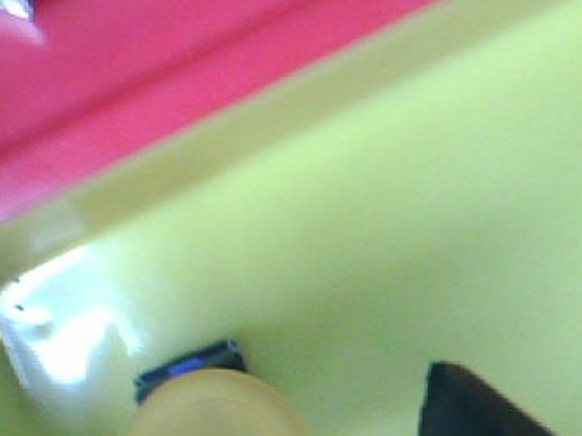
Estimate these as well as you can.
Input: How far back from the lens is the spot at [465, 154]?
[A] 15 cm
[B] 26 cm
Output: [B] 26 cm
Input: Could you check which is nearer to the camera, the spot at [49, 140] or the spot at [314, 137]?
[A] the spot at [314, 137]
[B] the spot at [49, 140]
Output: [B] the spot at [49, 140]
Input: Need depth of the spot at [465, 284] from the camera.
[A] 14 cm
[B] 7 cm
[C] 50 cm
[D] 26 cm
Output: [D] 26 cm
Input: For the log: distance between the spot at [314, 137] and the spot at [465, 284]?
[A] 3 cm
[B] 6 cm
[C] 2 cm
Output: [B] 6 cm
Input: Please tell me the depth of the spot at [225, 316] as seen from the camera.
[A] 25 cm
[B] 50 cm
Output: [A] 25 cm
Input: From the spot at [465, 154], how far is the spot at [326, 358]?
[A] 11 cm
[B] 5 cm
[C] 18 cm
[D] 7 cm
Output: [D] 7 cm
